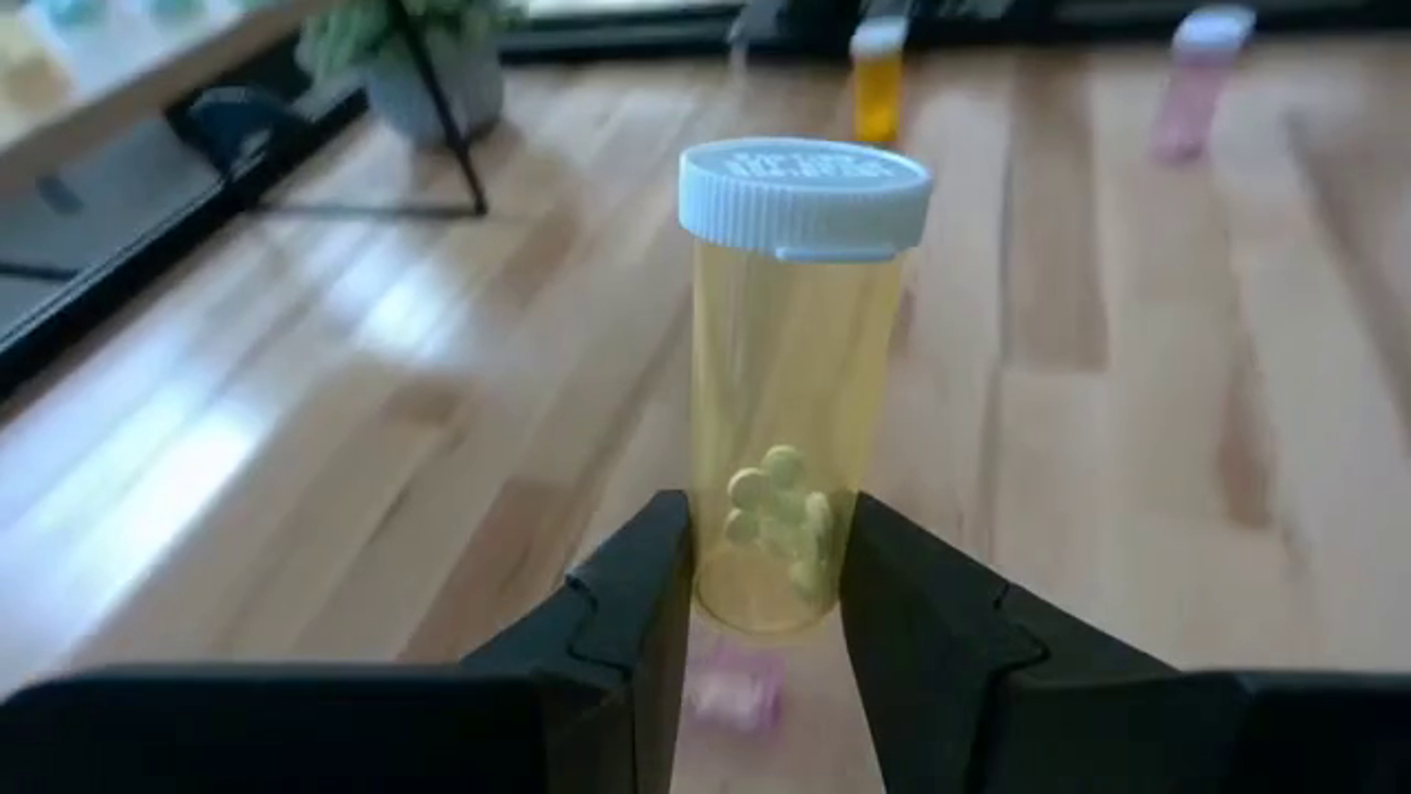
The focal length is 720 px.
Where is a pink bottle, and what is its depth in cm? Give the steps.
Location: (1202, 67)
Opposite edges: (1172, 71), (1223, 91)
Size in pixels = sqrt((1223 - 1172)^2 + (91 - 71)^2) = 55 px
Real size: about 2.6 cm
Depth = focal length * real size / size in pixels = 720 * 2.6 / 55 = 34.0 cm
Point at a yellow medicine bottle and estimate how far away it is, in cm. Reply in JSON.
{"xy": [801, 208], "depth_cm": 7.3}
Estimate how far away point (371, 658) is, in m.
0.24
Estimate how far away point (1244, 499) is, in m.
0.23
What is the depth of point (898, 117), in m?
0.41
